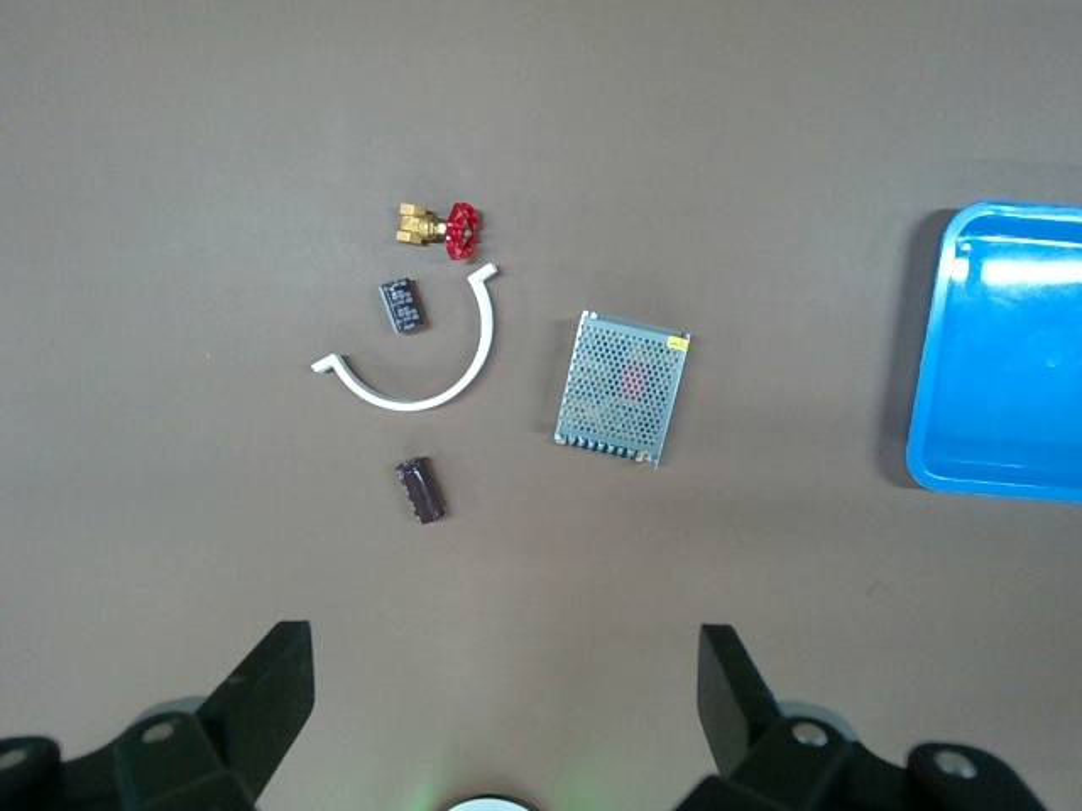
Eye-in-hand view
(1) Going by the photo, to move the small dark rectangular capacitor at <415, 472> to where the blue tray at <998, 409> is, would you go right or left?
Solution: right
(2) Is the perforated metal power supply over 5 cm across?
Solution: yes
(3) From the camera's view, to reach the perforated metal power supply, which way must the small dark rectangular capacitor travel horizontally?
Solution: right
